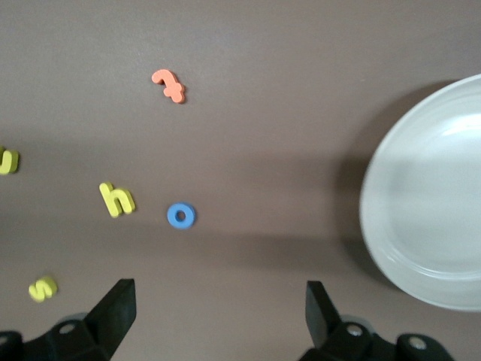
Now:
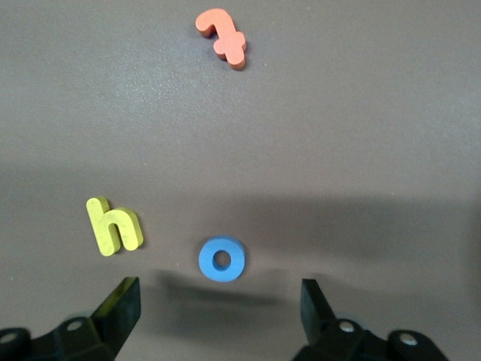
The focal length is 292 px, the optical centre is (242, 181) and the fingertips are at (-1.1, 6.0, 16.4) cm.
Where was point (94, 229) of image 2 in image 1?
[105, 201]
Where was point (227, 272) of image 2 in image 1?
[184, 222]
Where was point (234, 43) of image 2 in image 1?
[176, 89]
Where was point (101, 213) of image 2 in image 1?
[108, 191]
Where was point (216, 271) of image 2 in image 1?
[178, 222]
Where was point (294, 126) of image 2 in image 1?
[218, 135]
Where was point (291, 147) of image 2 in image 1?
[217, 148]
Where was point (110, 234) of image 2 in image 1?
[115, 204]
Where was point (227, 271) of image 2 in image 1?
[184, 222]
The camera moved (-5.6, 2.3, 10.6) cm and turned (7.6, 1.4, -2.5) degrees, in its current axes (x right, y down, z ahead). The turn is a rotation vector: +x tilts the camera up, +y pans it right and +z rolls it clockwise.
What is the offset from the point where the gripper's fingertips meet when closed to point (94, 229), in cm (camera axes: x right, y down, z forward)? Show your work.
In image 1: (105, 201)
Lens distortion: small
Without the rotation = (105, 201) rotated by (-7.6, -1.4, 2.5) degrees = (92, 235)
Parallax in y = 235 - 229 = 6 px, too small to triangulate
Depth ≈ 16.2 cm
Right of the camera = (x - centre x) × depth / focal length = (94 - 242) × 16.2 / 292 = -8.2 cm
Down from the camera = (y - centre y) × depth / focal length = (229 - 181) × 16.2 / 292 = 2.7 cm
From the fingertips = (right, down, depth) - fingertips = (-8.2, 2.7, 16.2) - (-1.1, 6.0, 16.4) = (-7.1, -3.3, -0.2) cm
Between the fingers? no
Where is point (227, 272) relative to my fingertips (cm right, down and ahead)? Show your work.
In image 1: (184, 222)
Lens distortion: small
Without the rotation = (184, 222) rotated by (-7.6, -1.4, 2.5) degrees = (172, 260)
Parallax in x = 172 - 227 = -55 px
Pixels from centre = 172 - 242 = -70 px
Depth = (focal length × move right - pixels from centre × move ahead) / parallax = (292 × (-5.6) - (-70) × 10.6) / (-55) = (-1635.2 - (-742)) / (-55) = -893.2 / (-55) = 16.2 cm
Right of the camera = (x - centre x) × depth / focal length = (227 - 242) × 16.2 / 292 = -0.8 cm
Down from the camera = (y - centre y) × depth / focal length = (272 - 181) × 16.2 / 292 = 5.0 cm
From the fingertips = (right, down, depth) - fingertips = (-0.8, 5.0, 16.2) - (-1.1, 6.0, 16.4) = (0.3, -1.0, -0.2) cm
Between the fingers? yes
